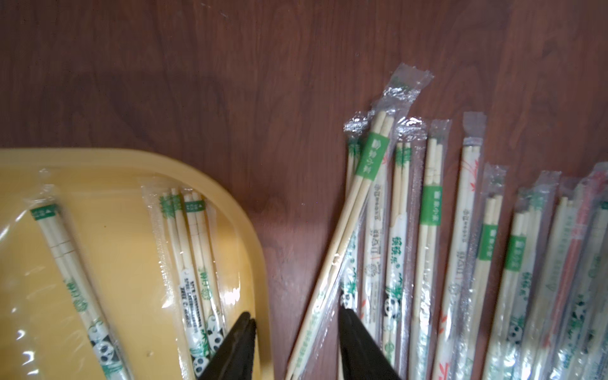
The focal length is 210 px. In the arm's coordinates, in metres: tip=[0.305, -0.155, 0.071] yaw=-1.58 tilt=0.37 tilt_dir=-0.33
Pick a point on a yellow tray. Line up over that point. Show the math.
Yellow tray: pixel (138, 309)
Spot straight below the gripper: (290, 259)
Error right in the picture ≈ -0.106 m
Error up in the picture ≈ -0.030 m
Picture right, in the arm's axes = (cos(yaw), sin(yaw)) = (cos(-1.58), sin(-1.58)) = (-0.009, -1.000)
Picture up, in the arm's axes = (-sin(yaw), cos(yaw)) = (1.000, -0.009)
Move = error right · picture right + error up · picture up = -0.106 · (-0.009, -1.000) + (-0.030) · (1.000, -0.009) = (-0.029, 0.106) m
New position = tip + move = (0.305, -0.155) + (-0.029, 0.106) = (0.276, -0.049) m
Length of the move = √((-0.029)² + 0.106²) = 0.110 m
Lined up to begin with (within 0.02 m)? 0.110 ≥ 0.02, so no
